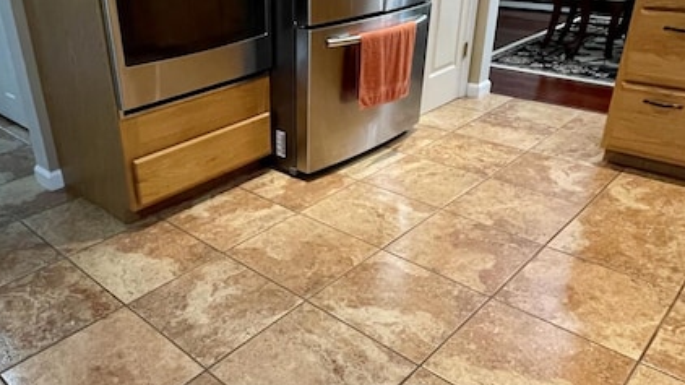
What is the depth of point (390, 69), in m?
2.564
